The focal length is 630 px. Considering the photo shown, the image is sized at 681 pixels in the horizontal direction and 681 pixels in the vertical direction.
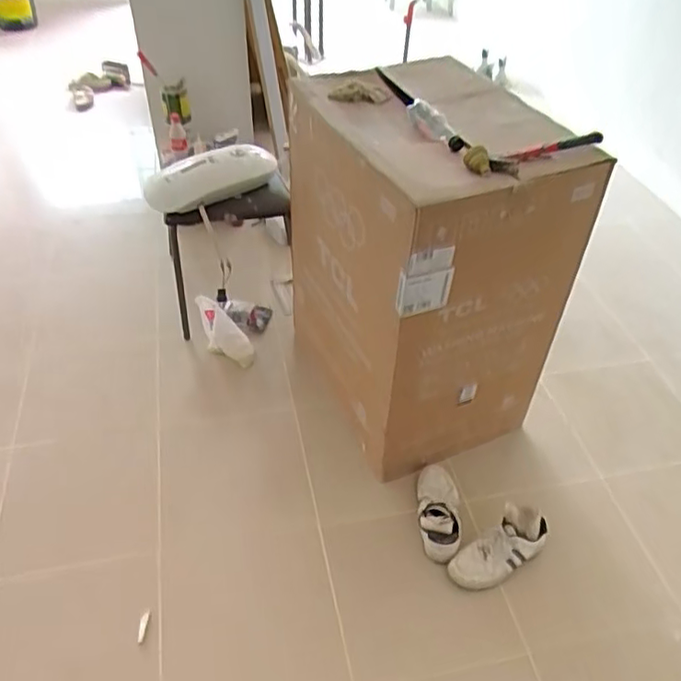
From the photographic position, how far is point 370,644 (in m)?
1.53

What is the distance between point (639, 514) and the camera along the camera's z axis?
178.7cm

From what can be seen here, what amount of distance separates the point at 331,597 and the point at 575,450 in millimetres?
856

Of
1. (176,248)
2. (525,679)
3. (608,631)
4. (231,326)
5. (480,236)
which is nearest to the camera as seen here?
(480,236)

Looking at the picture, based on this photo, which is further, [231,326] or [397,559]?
[231,326]

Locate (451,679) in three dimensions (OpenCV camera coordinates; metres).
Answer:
(0.247, 0.755, 1.404)

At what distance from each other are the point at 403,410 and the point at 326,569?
0.52 m

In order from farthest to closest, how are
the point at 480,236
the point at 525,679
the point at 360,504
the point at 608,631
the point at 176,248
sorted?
the point at 176,248 > the point at 360,504 > the point at 608,631 > the point at 525,679 > the point at 480,236

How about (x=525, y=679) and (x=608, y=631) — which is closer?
(x=525, y=679)

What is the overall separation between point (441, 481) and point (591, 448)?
53.2 centimetres

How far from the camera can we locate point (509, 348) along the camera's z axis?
1626 mm

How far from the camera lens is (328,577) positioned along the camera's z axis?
1752mm

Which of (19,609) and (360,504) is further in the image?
(360,504)

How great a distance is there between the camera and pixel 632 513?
1.79m

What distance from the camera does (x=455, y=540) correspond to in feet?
5.22

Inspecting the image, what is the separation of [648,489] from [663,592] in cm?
31.2

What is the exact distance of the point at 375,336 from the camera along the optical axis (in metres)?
1.57

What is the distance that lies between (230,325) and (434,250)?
102.7cm

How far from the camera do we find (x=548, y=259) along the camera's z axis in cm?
141.8

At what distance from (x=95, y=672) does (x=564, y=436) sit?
143.1 centimetres

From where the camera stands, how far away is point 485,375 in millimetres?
1681

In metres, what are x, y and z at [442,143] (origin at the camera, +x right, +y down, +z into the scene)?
(0.220, -0.427, 1.365)

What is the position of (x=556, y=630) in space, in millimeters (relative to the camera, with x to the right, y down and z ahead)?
(543, 731, 1588)
